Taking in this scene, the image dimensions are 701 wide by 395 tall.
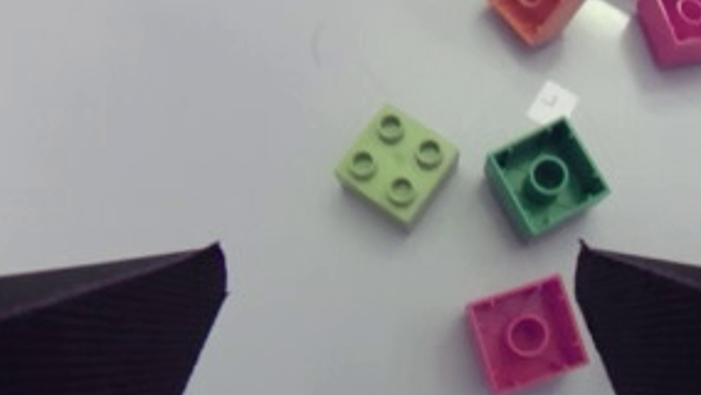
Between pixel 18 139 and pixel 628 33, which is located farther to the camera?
pixel 18 139

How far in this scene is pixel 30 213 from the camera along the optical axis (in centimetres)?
22.7

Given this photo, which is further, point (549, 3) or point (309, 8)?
point (309, 8)

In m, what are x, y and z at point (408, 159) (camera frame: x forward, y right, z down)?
(0.189, 0.020, -0.013)

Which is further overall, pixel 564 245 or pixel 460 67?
pixel 460 67

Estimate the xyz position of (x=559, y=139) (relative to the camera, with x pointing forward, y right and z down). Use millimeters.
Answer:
(188, 74, -19)

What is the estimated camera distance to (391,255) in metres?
0.201

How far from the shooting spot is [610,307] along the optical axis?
0.093 metres

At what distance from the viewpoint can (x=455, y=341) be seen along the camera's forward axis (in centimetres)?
19.0

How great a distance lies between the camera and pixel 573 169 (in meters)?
0.187

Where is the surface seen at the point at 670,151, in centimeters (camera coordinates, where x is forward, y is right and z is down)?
(19.4, 12.5, -1.5)

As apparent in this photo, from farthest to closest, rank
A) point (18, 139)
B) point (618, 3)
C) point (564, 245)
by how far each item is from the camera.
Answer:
point (18, 139) → point (618, 3) → point (564, 245)

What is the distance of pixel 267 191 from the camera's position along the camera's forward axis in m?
0.213

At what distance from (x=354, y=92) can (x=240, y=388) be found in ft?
0.401

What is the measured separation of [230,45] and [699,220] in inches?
8.15

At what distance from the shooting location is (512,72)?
8.34 inches

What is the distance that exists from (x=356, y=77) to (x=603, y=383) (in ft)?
0.495

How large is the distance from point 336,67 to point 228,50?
0.050 metres

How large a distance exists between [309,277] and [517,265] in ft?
0.244

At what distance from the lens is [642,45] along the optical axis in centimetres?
20.7

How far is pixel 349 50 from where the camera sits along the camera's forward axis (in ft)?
0.736

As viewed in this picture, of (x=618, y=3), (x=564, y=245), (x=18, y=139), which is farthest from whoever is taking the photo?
(x=18, y=139)
